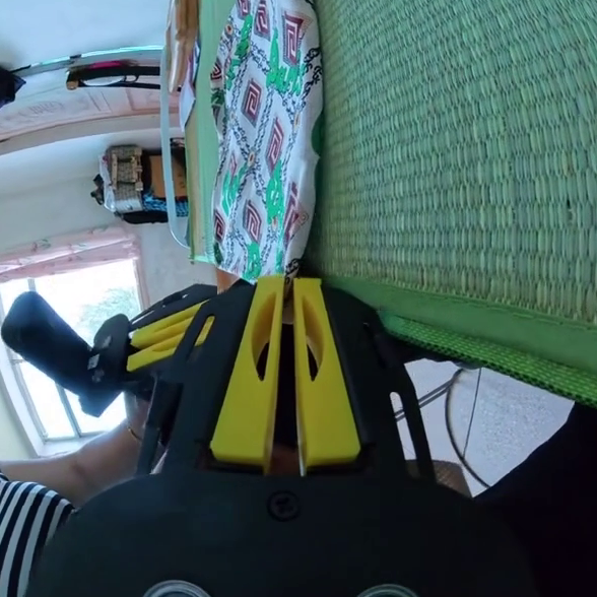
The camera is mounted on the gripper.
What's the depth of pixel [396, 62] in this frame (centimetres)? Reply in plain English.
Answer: The depth of pixel [396, 62] is 13.0 centimetres.
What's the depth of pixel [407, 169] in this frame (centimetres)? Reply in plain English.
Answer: The depth of pixel [407, 169] is 14.5 centimetres.
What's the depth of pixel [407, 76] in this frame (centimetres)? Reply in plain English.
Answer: The depth of pixel [407, 76] is 12.7 centimetres.
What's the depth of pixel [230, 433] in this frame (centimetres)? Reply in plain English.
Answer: The depth of pixel [230, 433] is 6.4 centimetres.
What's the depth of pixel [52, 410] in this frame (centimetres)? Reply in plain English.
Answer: The depth of pixel [52, 410] is 300.4 centimetres.
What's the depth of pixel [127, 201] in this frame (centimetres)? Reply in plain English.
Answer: The depth of pixel [127, 201] is 249.4 centimetres.
